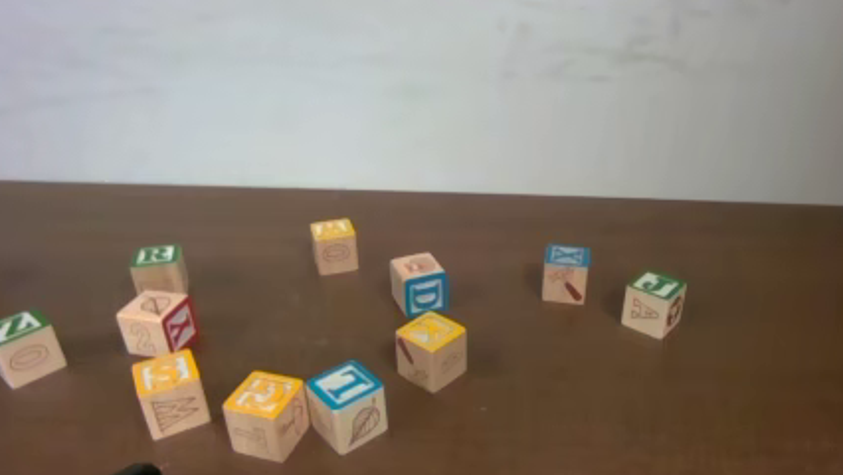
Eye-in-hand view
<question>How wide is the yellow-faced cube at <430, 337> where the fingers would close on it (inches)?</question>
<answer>1.6</answer>
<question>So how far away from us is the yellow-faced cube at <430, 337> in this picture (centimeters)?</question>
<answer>37.3</answer>
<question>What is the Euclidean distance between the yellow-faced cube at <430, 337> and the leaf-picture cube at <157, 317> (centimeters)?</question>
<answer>16.8</answer>
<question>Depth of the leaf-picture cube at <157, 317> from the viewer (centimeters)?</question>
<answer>38.8</answer>
